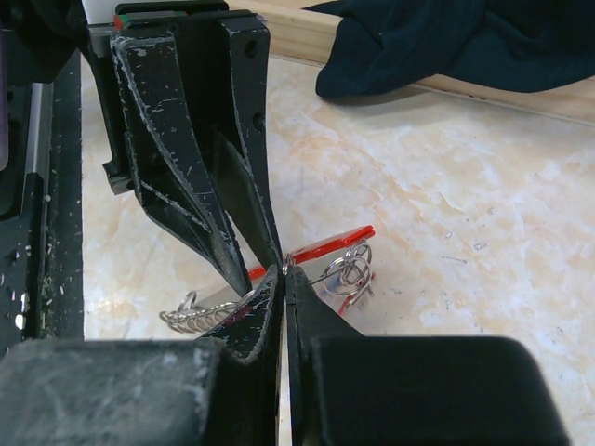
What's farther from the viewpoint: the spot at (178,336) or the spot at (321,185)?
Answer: In terms of distance to the camera, between the spot at (178,336) and the spot at (321,185) the larger belongs to the spot at (321,185).
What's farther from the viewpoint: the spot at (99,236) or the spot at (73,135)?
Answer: In terms of distance to the camera, between the spot at (99,236) and the spot at (73,135) the larger belongs to the spot at (73,135).
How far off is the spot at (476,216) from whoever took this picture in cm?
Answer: As far as I can tell, the spot at (476,216) is 30.5 centimeters from the camera.
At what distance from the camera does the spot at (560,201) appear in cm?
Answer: From the viewpoint of this photo, the spot at (560,201) is 31.0 centimeters away.
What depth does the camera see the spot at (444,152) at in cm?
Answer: The distance from the camera to the spot at (444,152) comes out to 33.9 centimeters.
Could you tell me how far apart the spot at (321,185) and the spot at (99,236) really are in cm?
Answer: The spot at (99,236) lies at a distance from the spot at (321,185) of about 19.4 centimeters.
